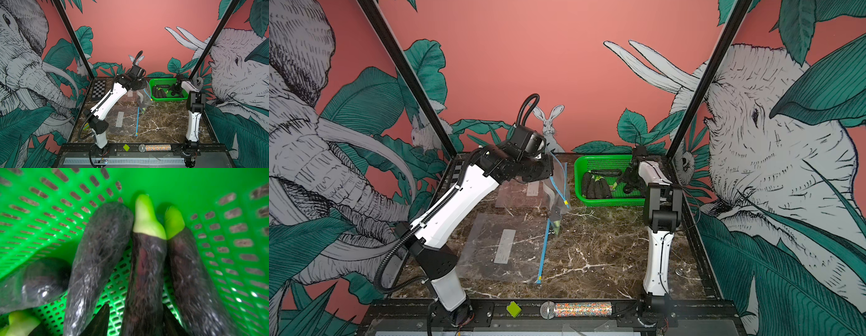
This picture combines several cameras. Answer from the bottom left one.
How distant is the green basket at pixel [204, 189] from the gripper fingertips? 10.8 cm
